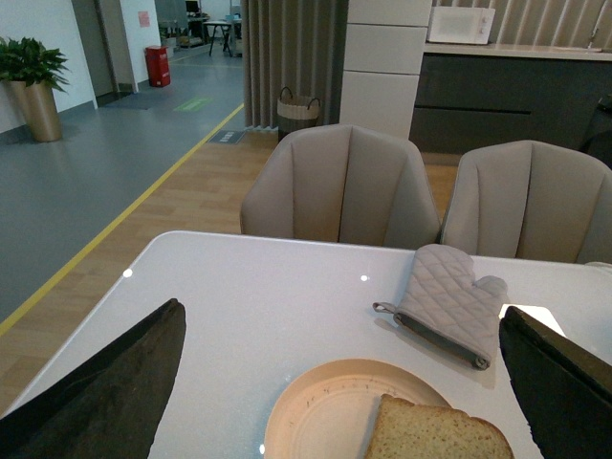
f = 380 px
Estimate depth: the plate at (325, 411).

Approx. 45.4 cm.

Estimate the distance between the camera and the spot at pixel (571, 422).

Approx. 7.6 cm.

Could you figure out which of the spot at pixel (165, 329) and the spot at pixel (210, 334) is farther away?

The spot at pixel (210, 334).

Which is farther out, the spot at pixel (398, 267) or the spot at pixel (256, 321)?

The spot at pixel (398, 267).

